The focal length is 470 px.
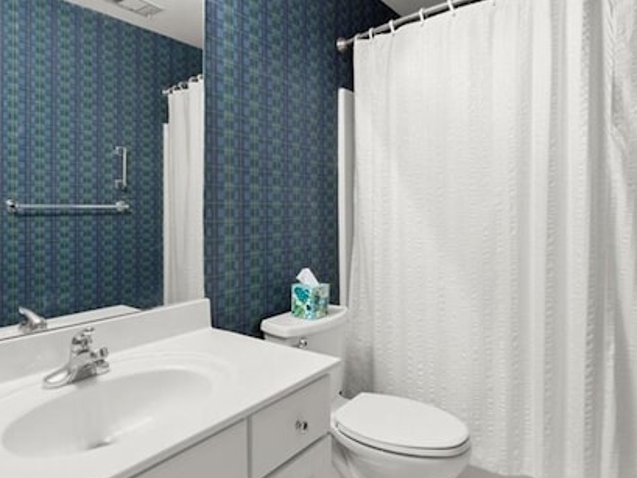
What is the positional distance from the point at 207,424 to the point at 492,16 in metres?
1.63

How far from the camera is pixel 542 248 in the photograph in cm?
160

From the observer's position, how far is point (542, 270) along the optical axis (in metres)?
1.59

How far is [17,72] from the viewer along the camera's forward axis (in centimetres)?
102

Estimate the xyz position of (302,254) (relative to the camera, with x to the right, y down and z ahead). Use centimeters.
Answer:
(-7, 6, 195)

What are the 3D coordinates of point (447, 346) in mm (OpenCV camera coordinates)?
(495, 408, 1839)

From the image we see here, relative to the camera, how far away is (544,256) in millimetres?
1594

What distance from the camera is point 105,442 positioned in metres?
1.04

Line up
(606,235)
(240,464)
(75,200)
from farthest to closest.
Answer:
(606,235), (75,200), (240,464)

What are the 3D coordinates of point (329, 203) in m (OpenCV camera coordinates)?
(0.05, -0.17, 2.11)

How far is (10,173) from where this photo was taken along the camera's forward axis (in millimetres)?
1025

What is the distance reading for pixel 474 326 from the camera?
5.80 ft

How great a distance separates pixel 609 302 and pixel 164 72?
61.4 inches

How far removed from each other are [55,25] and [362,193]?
1324mm

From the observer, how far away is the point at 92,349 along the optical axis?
1093 millimetres

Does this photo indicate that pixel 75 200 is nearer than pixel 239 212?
Yes

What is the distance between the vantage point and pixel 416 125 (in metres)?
1.87

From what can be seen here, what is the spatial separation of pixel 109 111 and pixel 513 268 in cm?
139

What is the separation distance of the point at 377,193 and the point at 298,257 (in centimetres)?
44

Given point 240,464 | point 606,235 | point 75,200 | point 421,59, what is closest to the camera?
point 240,464

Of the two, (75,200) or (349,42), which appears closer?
(75,200)

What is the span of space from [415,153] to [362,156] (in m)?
0.27

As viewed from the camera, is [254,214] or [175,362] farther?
[254,214]
